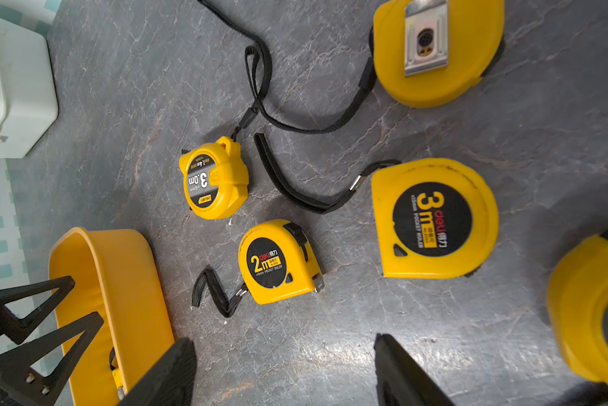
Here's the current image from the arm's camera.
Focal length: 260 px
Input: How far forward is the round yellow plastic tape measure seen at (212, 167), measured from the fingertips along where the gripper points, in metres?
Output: That'd be 0.132 metres.
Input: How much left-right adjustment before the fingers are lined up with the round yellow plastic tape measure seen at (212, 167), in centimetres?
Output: 5.7 centimetres left, more or less.
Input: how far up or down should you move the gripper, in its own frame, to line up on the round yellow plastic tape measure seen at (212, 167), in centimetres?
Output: Go 2.6 centimetres up.
